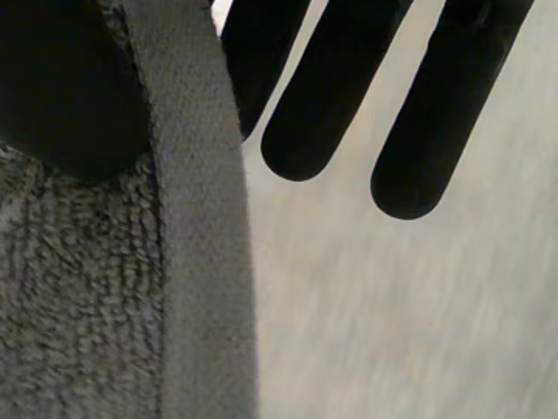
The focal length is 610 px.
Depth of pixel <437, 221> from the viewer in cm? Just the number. 70.6
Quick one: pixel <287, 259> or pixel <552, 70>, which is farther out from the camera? pixel <287, 259>
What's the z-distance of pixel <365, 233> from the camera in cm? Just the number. 74.6
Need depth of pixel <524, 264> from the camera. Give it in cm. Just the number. 65.5
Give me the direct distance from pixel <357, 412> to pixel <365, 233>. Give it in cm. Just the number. 20.5
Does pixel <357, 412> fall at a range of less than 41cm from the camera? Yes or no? No.
